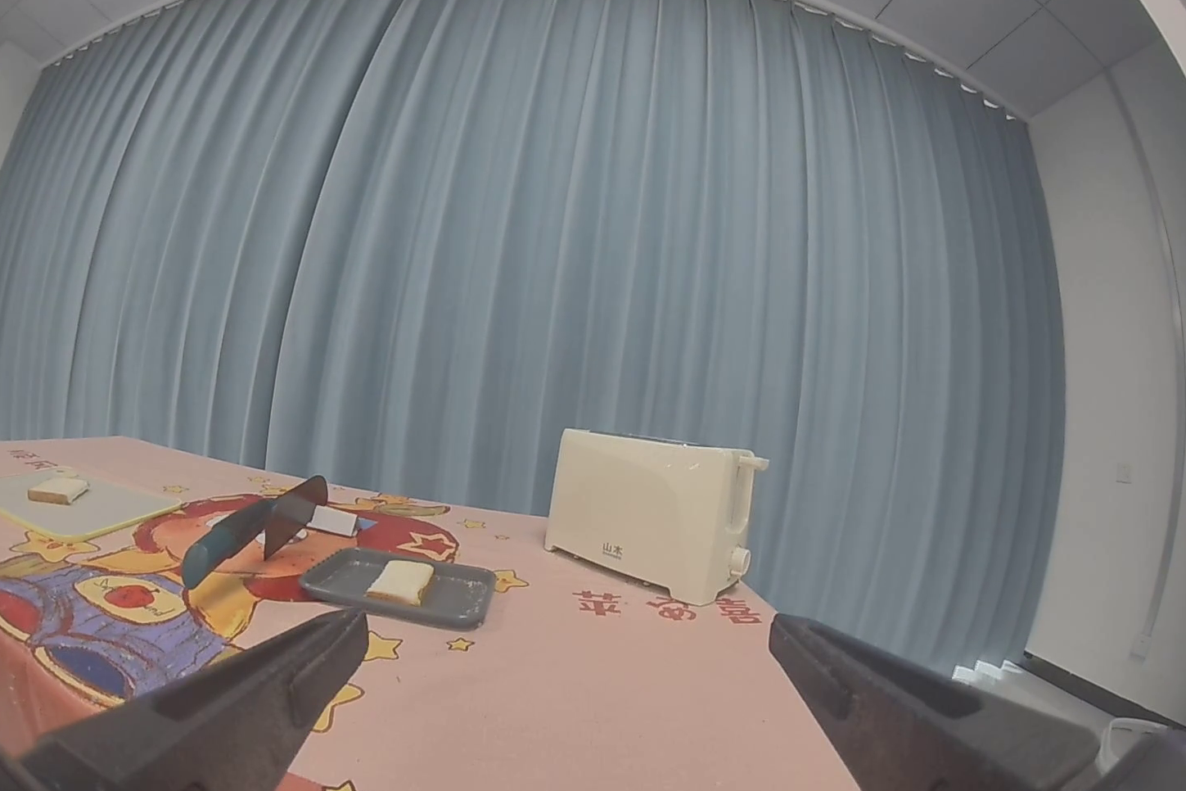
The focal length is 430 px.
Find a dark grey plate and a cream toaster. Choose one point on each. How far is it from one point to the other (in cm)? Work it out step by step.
Dark grey plate: pixel (460, 591), depth ≈ 35.9 cm
Cream toaster: pixel (656, 513), depth ≈ 42.9 cm
Difference in the image plane ≈ 19.7 cm
Depth difference = 42.9 − 35.9 = 7.0 cm
Total distance = √(difference in the image plane² + depth difference²) = √(19.7² + 7.0²) = 20.9 cm
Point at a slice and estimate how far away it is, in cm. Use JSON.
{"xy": [405, 578], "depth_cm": 33.9}
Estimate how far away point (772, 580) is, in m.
1.22
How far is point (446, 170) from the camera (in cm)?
117.5
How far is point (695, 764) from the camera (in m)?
0.18
